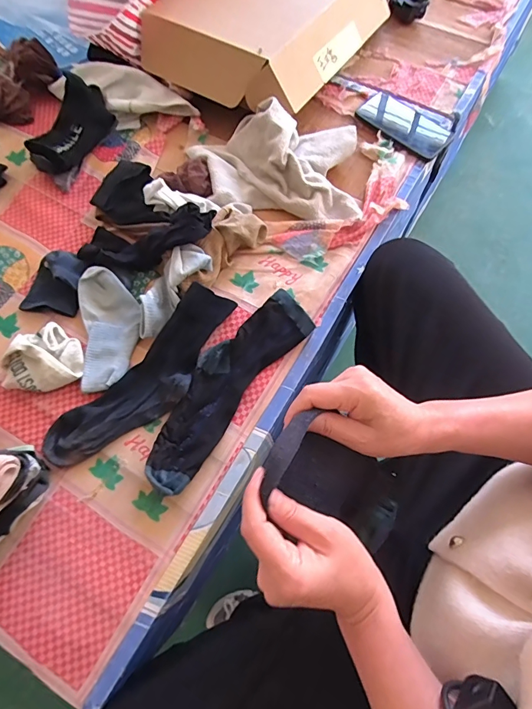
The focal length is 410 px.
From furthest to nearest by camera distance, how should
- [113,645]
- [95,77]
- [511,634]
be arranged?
[95,77] → [113,645] → [511,634]

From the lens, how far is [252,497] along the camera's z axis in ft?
0.929

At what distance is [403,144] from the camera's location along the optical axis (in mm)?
687

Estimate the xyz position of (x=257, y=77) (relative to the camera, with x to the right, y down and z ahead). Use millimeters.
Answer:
(-13, -435, 636)

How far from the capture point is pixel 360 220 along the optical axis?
0.614 meters

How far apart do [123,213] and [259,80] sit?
30.0cm

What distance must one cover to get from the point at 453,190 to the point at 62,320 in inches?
48.69

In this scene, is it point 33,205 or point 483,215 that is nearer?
point 33,205

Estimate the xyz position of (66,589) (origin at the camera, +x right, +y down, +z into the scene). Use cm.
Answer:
(-22.6, 26.6, 45.9)

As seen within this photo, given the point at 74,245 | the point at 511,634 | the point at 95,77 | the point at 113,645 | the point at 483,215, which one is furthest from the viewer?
the point at 483,215

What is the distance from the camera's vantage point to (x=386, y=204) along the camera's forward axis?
2.106 feet

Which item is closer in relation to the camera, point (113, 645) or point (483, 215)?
point (113, 645)

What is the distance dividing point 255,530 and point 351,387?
124 mm

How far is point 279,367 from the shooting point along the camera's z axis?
1.803 ft

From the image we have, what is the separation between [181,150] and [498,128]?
1273mm

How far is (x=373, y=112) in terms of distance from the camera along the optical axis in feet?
2.284

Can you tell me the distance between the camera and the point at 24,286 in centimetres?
60.5

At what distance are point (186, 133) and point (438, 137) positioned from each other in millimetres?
438

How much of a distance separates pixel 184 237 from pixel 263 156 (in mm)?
216

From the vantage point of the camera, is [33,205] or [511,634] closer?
[511,634]

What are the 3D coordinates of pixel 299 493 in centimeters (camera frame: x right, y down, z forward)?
(2.5, 10.4, 30.3)

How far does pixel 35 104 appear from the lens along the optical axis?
729 millimetres

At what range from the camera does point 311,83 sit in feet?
2.304
